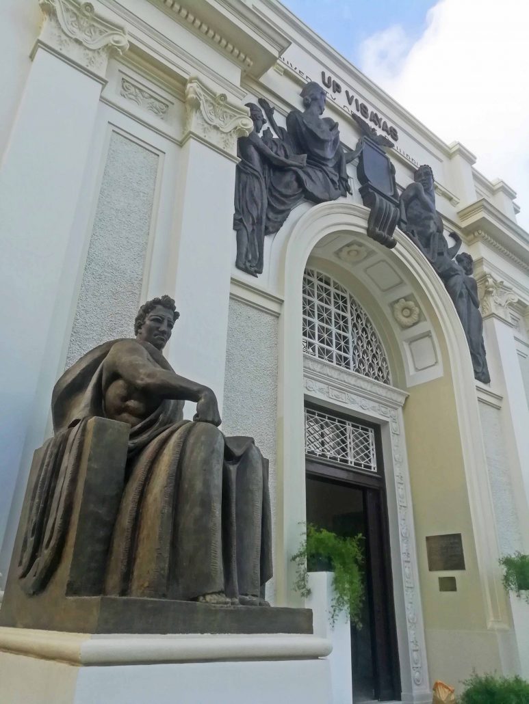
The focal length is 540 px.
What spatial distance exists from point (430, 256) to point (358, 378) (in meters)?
2.48

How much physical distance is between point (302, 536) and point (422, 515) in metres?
3.23

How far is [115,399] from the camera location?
246 centimetres

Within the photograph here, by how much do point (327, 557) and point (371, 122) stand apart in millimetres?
7144

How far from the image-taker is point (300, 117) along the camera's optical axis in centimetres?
707

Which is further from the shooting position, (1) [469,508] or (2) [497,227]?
(2) [497,227]

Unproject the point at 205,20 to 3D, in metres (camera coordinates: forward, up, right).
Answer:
(5.98, 3.66, -0.65)

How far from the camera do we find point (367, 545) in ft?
22.8

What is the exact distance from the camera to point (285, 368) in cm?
528

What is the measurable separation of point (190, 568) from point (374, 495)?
568 cm

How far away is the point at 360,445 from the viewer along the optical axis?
7.32m

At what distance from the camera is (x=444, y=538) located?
6.92m

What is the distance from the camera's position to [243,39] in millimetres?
6184

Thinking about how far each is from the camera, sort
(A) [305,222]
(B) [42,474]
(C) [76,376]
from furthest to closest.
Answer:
(A) [305,222]
(C) [76,376]
(B) [42,474]

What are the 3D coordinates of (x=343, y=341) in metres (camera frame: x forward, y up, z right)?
(7.57, 0.15, 1.10)

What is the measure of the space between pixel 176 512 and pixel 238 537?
36 centimetres

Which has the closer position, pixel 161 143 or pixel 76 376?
pixel 76 376

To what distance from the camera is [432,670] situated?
6.54 m

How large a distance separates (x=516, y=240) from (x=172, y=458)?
9.56 m

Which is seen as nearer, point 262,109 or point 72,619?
point 72,619

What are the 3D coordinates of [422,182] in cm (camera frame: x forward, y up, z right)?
(889, 277, 259)

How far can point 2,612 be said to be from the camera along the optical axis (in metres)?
2.29

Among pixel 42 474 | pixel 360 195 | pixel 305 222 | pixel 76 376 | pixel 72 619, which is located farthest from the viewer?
pixel 360 195
